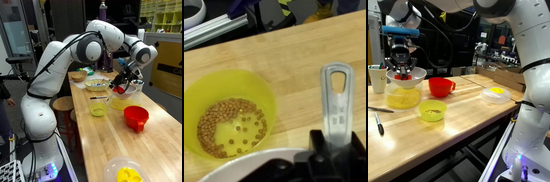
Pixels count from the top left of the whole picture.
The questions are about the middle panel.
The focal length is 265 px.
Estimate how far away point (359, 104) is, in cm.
34.2
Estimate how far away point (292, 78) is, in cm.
36.5
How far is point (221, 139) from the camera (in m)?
0.326
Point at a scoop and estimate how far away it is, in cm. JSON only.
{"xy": [338, 115], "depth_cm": 15.5}
